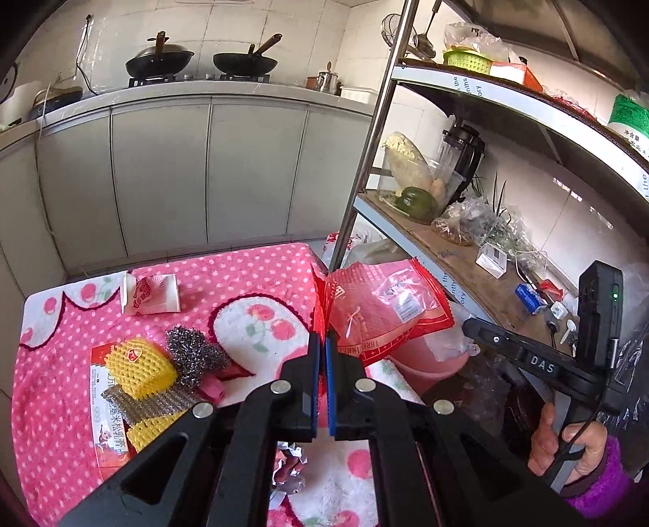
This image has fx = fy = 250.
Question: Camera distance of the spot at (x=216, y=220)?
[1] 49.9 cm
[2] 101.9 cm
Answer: [2] 101.9 cm

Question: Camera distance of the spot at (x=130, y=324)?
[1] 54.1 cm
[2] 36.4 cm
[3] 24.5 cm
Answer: [3] 24.5 cm

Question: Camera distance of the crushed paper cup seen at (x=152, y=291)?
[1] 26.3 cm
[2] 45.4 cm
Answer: [1] 26.3 cm

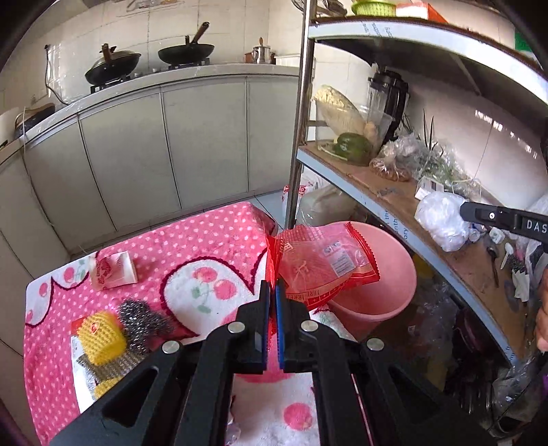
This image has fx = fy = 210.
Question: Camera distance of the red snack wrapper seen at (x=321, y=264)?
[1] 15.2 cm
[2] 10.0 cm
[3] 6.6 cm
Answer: [1] 15.2 cm

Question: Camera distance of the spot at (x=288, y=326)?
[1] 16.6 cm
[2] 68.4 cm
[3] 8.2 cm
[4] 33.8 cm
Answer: [3] 8.2 cm

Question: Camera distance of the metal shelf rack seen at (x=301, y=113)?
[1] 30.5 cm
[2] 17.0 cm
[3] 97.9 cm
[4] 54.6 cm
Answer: [4] 54.6 cm

